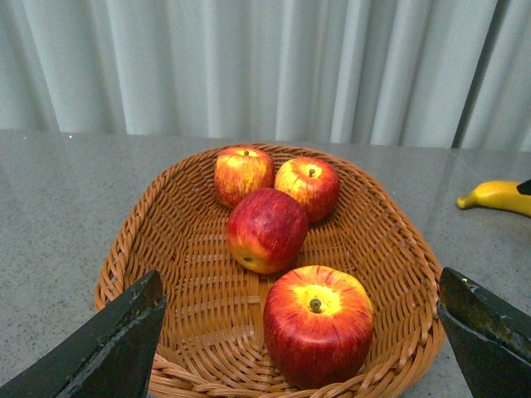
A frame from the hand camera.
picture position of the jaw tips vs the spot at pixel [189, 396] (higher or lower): higher
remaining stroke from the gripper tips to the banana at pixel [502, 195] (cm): 30.0
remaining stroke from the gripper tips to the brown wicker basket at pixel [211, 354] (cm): 6.8
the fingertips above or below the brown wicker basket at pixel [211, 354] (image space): above
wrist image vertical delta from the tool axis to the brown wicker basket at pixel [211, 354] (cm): 13.5 down
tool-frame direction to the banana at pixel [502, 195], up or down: down
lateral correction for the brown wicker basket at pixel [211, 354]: left
